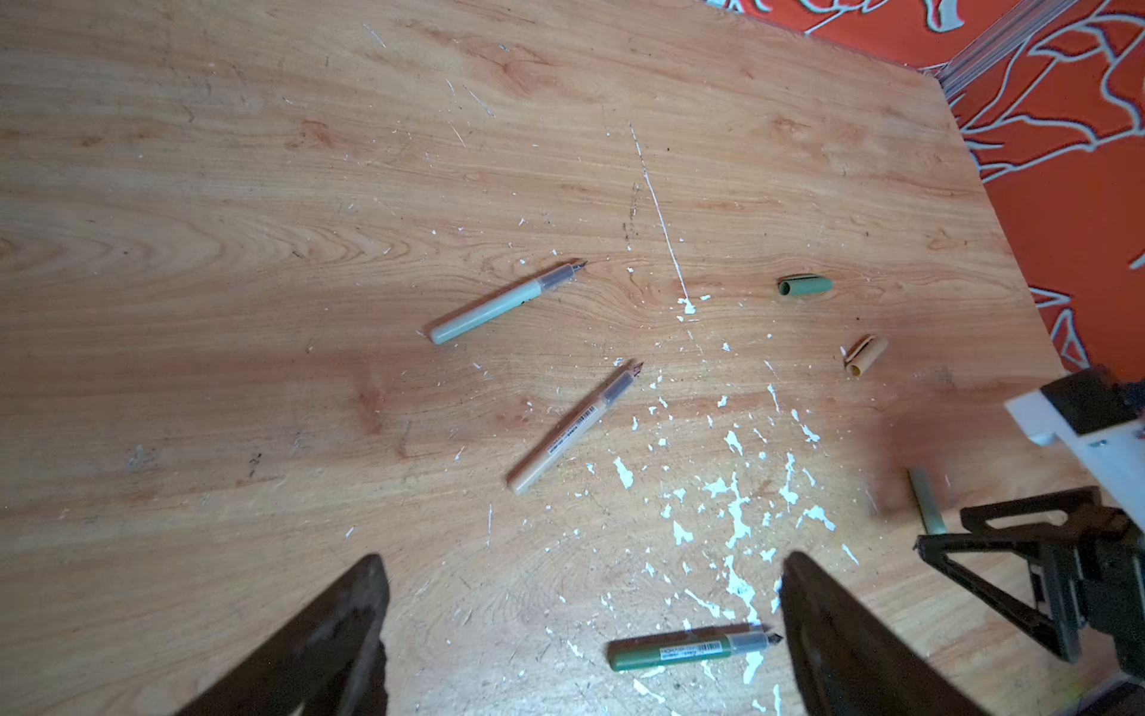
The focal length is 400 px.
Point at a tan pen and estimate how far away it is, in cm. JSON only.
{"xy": [573, 427], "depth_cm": 26.6}
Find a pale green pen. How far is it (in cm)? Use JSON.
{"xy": [504, 303], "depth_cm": 27.5}
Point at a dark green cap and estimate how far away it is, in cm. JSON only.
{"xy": [804, 287], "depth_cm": 37.9}
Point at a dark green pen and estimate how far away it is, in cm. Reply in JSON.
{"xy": [687, 648], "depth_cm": 24.9}
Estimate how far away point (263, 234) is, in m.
0.25
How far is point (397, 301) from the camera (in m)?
0.26
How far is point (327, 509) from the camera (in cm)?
21.8
